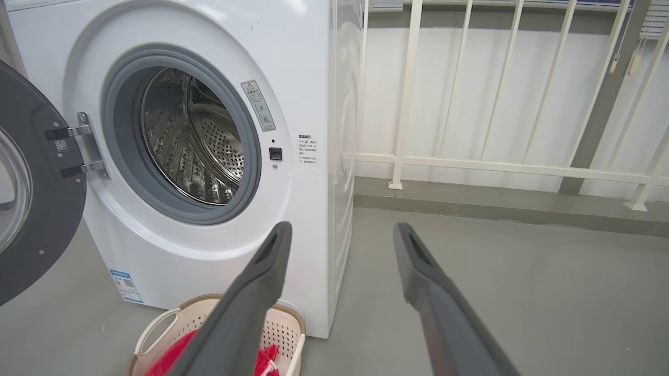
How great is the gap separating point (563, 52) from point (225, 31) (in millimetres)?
1401

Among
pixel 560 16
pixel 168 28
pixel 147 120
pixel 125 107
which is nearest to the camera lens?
pixel 168 28

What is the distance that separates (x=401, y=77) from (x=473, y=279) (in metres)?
0.887

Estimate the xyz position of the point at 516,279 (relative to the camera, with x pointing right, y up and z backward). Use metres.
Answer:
(0.603, -0.301, -0.825)

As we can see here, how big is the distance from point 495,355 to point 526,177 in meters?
1.606

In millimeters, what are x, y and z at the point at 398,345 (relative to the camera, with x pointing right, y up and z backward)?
(153, -378, -602)

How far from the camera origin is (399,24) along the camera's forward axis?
3.568 feet

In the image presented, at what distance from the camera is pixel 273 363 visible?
49.2 centimetres

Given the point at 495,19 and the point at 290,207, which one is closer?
the point at 290,207

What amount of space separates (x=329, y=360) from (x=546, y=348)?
0.529 metres

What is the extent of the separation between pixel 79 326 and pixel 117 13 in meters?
0.755

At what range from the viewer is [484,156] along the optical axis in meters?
1.200

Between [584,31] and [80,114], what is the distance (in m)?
1.733

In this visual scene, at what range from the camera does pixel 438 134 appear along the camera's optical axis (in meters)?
1.252

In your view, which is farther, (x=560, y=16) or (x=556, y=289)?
(x=560, y=16)

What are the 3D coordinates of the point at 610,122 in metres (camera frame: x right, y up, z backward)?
(1.313, 0.311, -1.145)

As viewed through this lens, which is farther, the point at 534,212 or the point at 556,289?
the point at 534,212

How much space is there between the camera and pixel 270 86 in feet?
1.260

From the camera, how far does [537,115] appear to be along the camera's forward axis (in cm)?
110.9

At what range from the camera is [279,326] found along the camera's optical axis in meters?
0.532

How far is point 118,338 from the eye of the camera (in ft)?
1.976

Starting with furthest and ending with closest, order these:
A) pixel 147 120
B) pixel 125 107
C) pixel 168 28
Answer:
pixel 147 120 > pixel 125 107 > pixel 168 28

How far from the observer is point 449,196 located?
1264 mm
